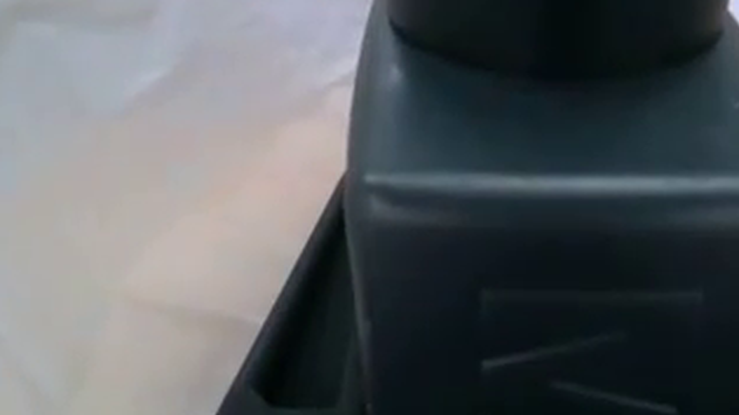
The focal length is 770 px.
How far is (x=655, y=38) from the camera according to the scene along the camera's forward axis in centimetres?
6.1

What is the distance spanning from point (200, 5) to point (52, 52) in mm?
29

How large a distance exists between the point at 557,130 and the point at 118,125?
11.3 cm

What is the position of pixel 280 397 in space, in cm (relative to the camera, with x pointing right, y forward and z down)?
(-0.9, 8.5, 2.1)

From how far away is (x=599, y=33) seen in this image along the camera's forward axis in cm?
6.0

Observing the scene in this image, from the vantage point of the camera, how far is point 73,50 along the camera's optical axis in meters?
0.137

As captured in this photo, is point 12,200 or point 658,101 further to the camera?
point 12,200

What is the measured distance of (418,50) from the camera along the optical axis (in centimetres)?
6.8

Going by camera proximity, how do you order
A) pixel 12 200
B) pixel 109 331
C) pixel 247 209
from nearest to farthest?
pixel 12 200, pixel 109 331, pixel 247 209

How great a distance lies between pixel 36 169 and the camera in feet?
0.458

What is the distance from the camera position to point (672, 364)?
0.058 meters

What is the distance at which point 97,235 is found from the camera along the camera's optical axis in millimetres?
155

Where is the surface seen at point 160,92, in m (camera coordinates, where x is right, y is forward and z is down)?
(-0.040, 0.157, -0.022)

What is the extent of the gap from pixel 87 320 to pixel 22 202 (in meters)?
0.028

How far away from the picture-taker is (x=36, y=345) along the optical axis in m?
0.143

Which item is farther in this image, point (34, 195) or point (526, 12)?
point (34, 195)

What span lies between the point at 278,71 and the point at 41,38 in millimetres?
58

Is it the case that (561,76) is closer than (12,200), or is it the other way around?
(561,76)

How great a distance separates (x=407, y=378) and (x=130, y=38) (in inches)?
4.08

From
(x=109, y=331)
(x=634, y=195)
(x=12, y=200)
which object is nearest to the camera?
(x=634, y=195)

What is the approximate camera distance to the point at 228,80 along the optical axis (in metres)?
0.170

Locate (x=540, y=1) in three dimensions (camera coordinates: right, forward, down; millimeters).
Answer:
(13, 59, -16)

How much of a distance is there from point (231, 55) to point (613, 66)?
0.116 metres
